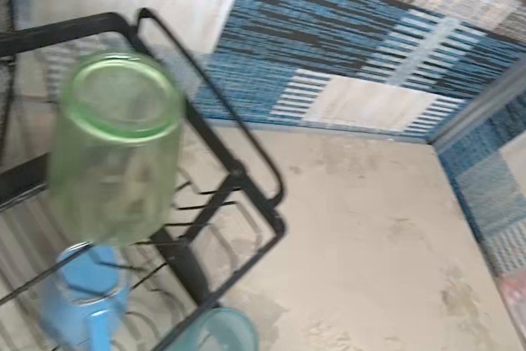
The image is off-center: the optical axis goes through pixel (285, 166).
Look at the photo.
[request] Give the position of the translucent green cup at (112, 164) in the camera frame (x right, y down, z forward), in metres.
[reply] (-0.083, 0.002, 0.212)
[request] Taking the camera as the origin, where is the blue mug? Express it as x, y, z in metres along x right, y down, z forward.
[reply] (-0.139, 0.096, 0.301)
